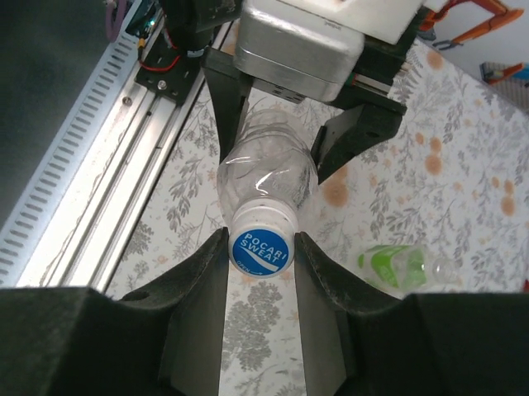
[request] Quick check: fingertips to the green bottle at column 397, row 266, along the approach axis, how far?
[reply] Approx. 122 millimeters.
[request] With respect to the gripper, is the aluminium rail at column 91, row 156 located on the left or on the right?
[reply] The aluminium rail at column 91, row 156? left.
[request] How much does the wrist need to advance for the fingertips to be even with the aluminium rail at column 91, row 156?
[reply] It's 222 millimeters.
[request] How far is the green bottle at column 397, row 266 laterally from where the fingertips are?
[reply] Approximately 172 millimeters right.
